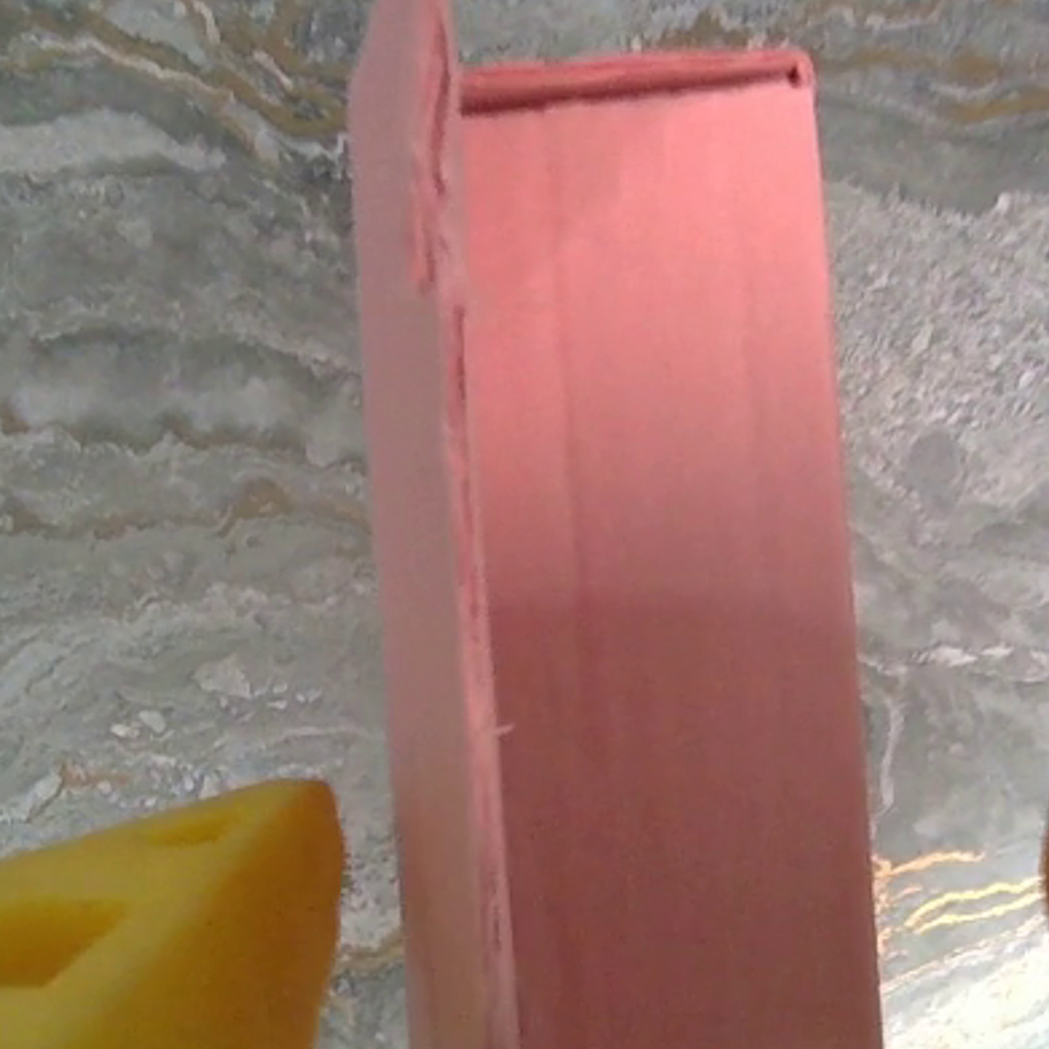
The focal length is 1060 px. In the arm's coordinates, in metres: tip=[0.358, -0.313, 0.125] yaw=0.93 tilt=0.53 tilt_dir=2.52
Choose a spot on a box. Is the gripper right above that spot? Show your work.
Box: at (650, 607)
Where the gripper would land: (697, 680)
Gap right in the picture ~ -0.003 m
Gap up in the picture ~ 0.021 m
Picture right, in the arm's axes = (cos(yaw), sin(yaw)) = (cos(0.93), sin(0.93)) = (0.598, 0.802)
Picture up, in the arm's axes = (-sin(yaw), cos(yaw)) = (-0.802, 0.598)
Move = gap right * picture right + gap up * picture up = -0.003 * (0.598, 0.802) + 0.021 * (-0.802, 0.598) = (-0.019, 0.010) m
Target = tip + move = (0.358, -0.313) + (-0.019, 0.010) = (0.339, -0.303) m
Distance to move = sqrt((-0.019)**2 + 0.010**2) = 0.021 m
Lined up (within 0.02 m)? 0.021 >= 0.02, so no
